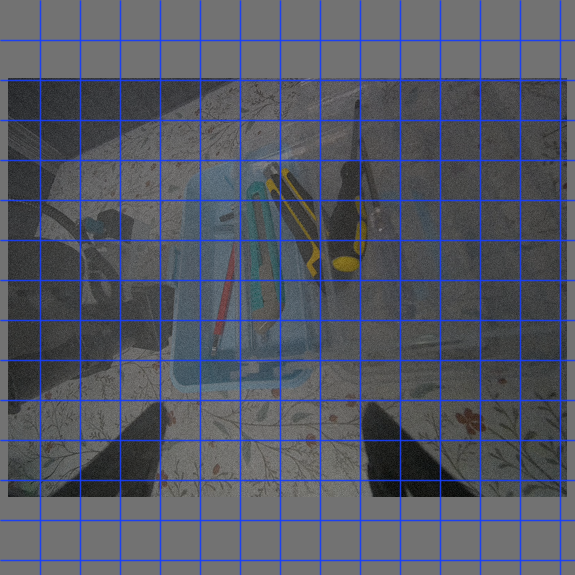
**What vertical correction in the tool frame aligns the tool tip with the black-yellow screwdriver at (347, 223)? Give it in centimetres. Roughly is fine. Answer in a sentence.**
Jog 5 centimeters up.

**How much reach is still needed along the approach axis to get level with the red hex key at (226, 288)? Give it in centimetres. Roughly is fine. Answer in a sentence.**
The red hex key at (226, 288) is 23 centimeters ahead.

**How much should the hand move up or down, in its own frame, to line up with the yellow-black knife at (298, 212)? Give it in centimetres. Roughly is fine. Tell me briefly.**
Just 4 centimeters up.

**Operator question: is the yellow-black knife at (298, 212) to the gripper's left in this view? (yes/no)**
No

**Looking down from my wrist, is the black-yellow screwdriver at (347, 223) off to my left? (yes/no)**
No

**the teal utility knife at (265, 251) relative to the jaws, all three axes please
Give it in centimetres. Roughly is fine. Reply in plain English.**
0 centimeters to the right, 1 centimeter up and 16 centimeters forward, relative to the hand.

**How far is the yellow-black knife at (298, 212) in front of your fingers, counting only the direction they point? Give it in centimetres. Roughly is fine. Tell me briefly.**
17 centimeters in the pointing direction.

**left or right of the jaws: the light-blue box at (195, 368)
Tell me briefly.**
The light-blue box at (195, 368)? left.

